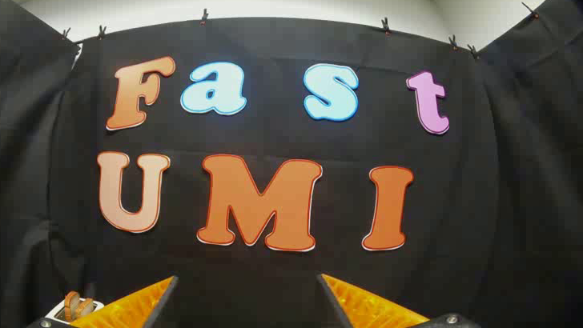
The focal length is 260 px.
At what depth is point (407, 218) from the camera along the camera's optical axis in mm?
759

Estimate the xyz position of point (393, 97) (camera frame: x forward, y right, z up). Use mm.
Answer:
(838, 360, 263)

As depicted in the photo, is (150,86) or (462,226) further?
(150,86)

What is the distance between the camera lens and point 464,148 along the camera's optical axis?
0.81 m

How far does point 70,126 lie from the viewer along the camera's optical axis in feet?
2.60

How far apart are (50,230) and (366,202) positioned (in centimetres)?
114.2

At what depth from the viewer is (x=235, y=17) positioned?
96.5cm

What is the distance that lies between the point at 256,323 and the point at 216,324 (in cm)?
13.2

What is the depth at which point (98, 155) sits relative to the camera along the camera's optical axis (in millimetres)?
767

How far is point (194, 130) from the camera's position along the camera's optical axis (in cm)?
79.4

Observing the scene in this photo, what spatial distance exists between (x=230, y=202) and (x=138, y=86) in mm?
624

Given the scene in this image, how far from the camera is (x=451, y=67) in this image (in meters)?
0.88

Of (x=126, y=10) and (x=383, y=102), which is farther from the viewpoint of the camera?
(x=126, y=10)

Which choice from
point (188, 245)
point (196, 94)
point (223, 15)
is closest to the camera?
point (188, 245)

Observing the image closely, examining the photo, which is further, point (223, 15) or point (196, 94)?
point (223, 15)

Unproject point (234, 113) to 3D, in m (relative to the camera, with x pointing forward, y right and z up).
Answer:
(0.809, -0.179, 0.188)

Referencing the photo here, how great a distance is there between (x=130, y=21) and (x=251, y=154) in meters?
1.09

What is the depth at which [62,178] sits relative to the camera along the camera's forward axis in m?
0.73

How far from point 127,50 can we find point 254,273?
3.757ft

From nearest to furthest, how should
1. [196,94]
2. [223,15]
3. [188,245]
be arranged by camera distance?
[188,245] → [196,94] → [223,15]

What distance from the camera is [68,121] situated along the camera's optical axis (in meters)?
0.80

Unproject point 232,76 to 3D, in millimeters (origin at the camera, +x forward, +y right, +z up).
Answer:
(838, -192, 347)

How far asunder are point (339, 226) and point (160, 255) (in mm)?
572
